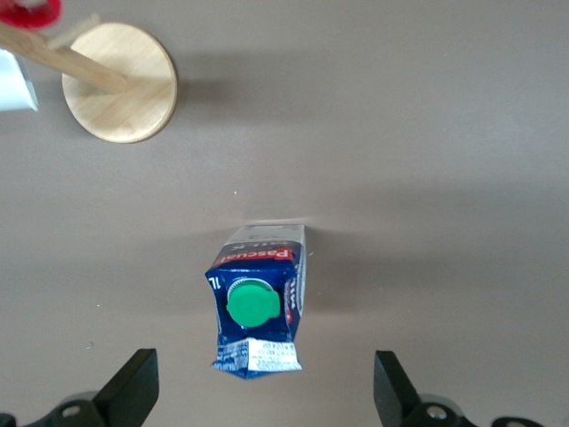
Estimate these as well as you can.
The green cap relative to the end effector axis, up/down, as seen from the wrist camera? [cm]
up 0.8 cm
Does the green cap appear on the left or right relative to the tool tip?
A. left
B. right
A
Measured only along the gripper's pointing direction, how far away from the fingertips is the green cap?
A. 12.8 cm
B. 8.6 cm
B
